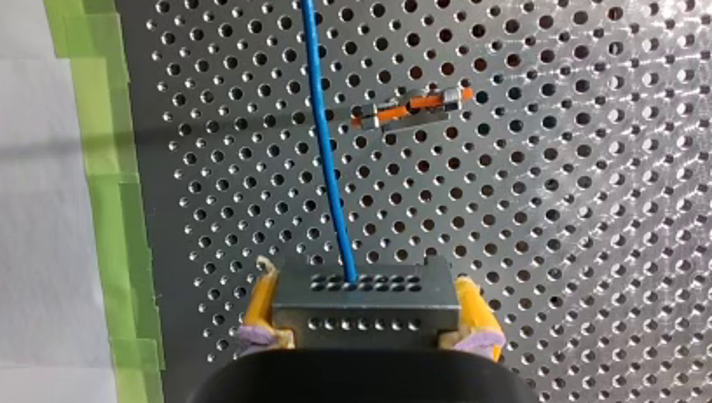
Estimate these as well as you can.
Input: Depth check: which is nearer the camera, the surface at (245, 300) or the surface at (702, 171)?
Output: surface at (702, 171)
Input: What's the distance to the surface at (660, 152) from the camera position? Answer in centimeters. Round it. Just the number.
Output: 33
Input: What depth would a depth sensor at the camera report for the surface at (320, 222)? Answer in centimeters. Round it. Just the number.
Output: 36
Input: I'm wondering how far the surface at (135, 189) is from the surface at (203, 88). Answer in centimeters. Round it. Just the number.
Output: 9
